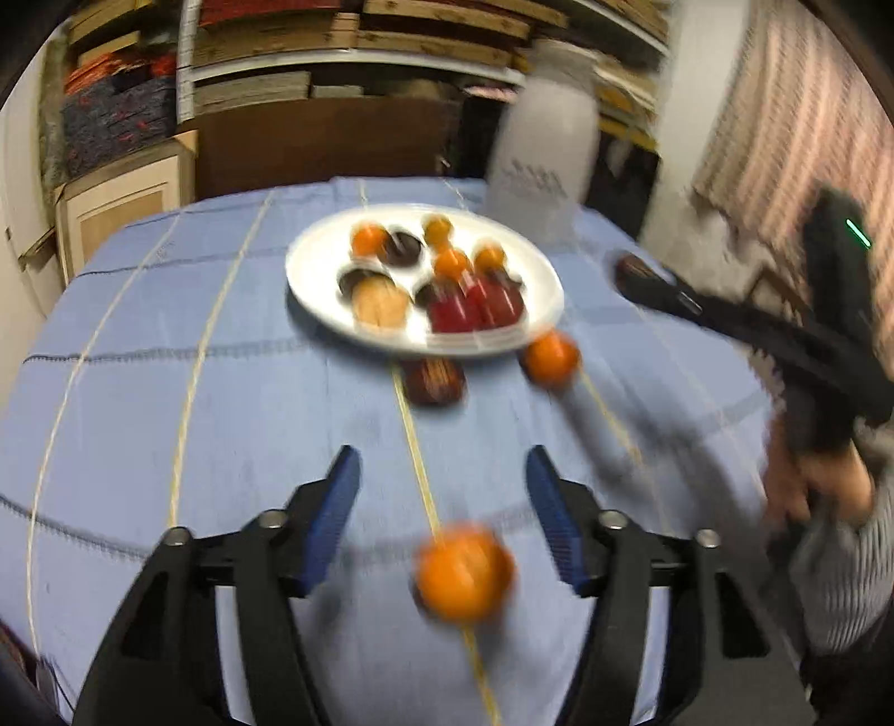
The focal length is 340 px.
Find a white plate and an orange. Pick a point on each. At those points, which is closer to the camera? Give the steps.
White plate: at (318, 258), depth ≈ 31.4 cm
Orange: at (551, 359), depth ≈ 24.1 cm
Comparison: 24.1 < 31.4
Closer to the camera: orange
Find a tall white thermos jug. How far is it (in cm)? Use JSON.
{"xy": [547, 139], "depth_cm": 34.5}
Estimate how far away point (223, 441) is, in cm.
18.6
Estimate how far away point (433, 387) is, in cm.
21.9
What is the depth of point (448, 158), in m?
1.056
